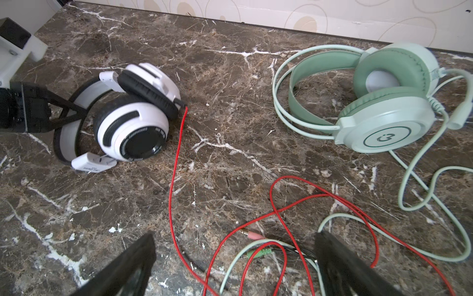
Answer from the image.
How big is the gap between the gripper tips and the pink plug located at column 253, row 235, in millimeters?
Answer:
156 millimeters.
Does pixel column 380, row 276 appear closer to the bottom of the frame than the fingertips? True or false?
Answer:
True.
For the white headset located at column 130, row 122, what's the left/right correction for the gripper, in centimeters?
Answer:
Left by 14.4 centimeters.
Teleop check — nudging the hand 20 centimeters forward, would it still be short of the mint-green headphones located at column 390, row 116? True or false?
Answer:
False.
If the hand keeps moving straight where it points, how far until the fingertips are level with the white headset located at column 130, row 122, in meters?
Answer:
0.158 meters.
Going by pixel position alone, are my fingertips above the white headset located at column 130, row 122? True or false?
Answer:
False.
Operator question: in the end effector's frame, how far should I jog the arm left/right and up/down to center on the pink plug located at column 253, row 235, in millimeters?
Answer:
Right by 27 millimeters; down by 123 millimeters.
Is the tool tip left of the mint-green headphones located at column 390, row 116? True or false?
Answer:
True.
